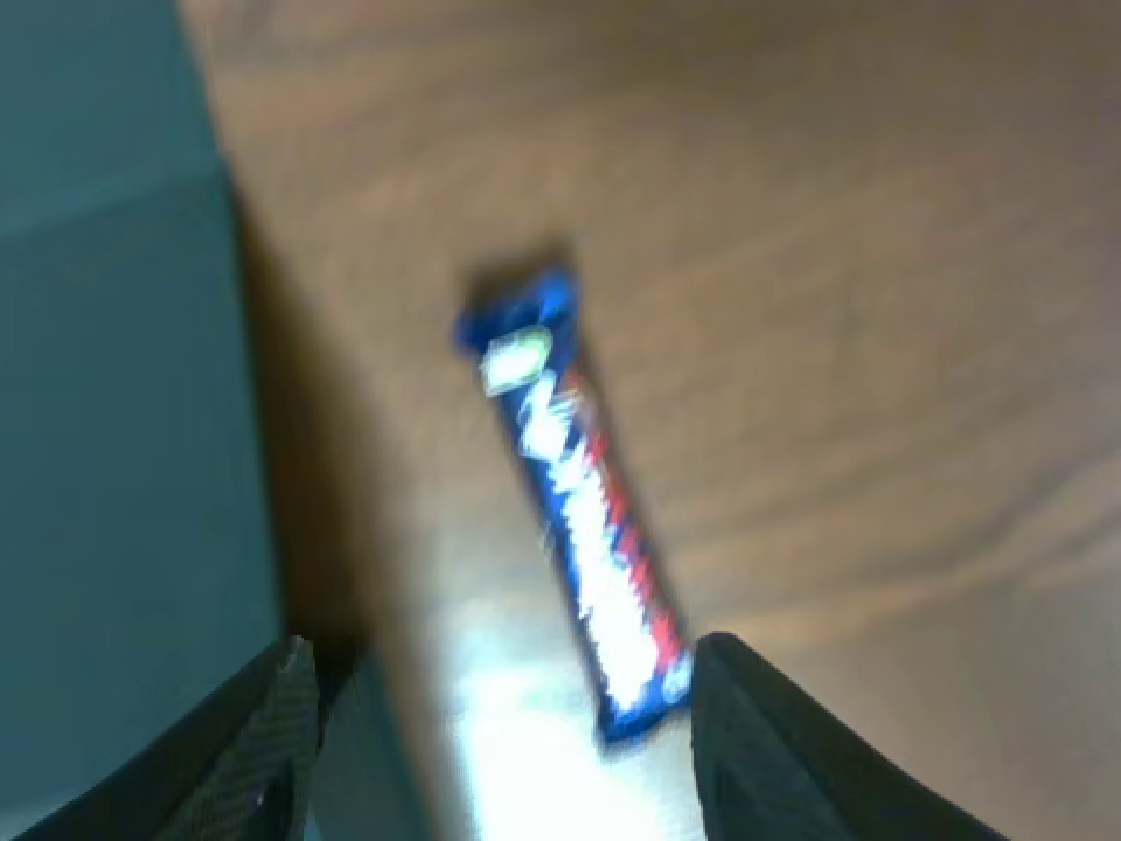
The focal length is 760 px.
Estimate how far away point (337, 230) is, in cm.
24.6
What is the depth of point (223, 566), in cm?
19.5
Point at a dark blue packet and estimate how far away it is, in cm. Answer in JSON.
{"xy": [514, 330], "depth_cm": 22.8}
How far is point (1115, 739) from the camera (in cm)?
24.8
